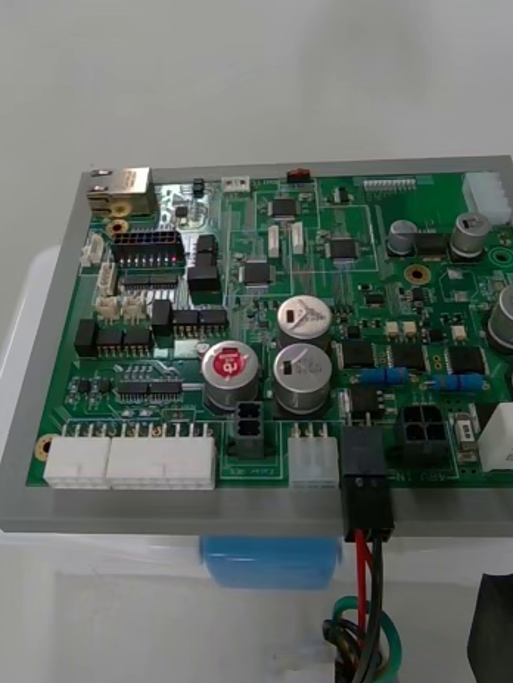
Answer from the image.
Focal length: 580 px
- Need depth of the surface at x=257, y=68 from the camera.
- About 59.3 cm.
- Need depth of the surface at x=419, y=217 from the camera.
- About 23.5 cm.
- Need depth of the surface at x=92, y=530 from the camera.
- About 17.6 cm.
